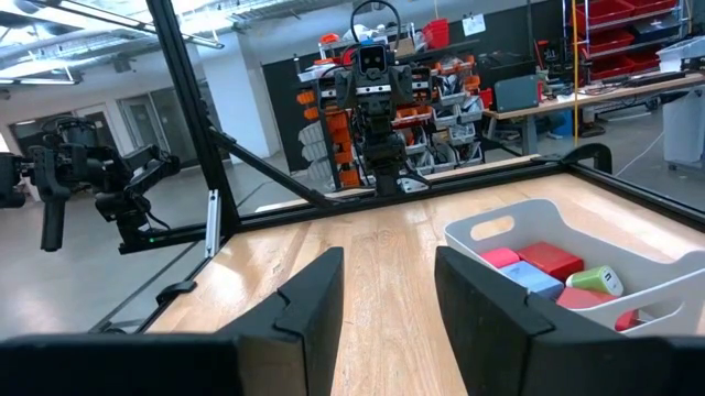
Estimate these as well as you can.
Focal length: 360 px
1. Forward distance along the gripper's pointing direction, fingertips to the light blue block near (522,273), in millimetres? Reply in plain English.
The approach-axis offset between the TCP and the light blue block near (522,273) is 228 millimetres.
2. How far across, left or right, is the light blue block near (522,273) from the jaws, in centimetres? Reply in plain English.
The lateral move that lines the hand up with the light blue block near (522,273) is 16.7 centimetres to the right.
